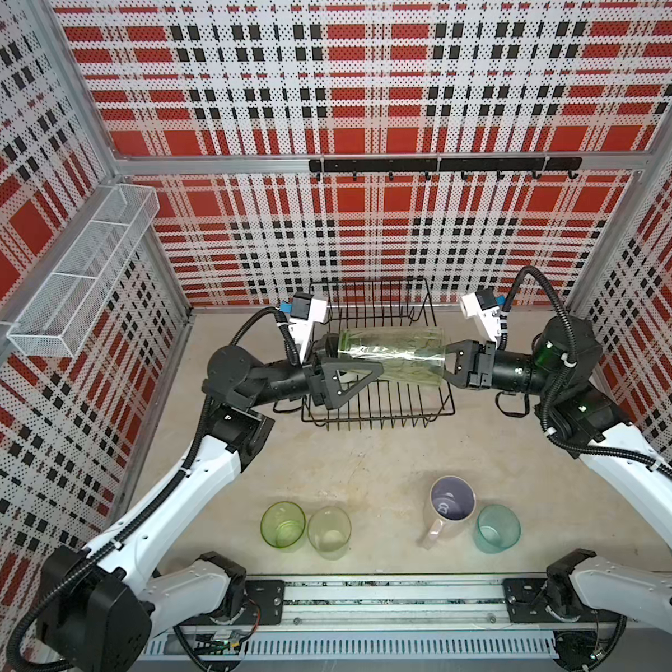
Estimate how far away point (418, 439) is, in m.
0.96
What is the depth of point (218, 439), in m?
0.54
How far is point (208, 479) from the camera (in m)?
0.49
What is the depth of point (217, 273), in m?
1.18
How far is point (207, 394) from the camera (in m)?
0.50
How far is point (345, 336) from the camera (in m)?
0.55
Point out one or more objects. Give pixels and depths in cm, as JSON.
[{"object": "pale green glass cup", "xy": [329, 522], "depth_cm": 73.9}, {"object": "green glass cup", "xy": [283, 524], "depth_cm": 83.1}]
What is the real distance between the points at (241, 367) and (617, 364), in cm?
100.1
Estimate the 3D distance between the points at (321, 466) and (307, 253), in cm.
58.2
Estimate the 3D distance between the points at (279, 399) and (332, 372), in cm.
11.0
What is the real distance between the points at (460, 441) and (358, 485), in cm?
26.1
